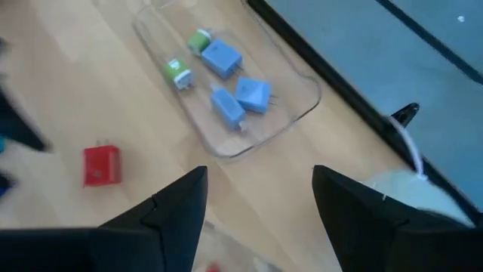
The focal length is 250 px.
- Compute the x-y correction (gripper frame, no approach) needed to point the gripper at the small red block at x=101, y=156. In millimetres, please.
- 219 millimetres to the left and 102 millimetres down
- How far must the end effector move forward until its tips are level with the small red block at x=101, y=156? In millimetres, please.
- around 233 millimetres
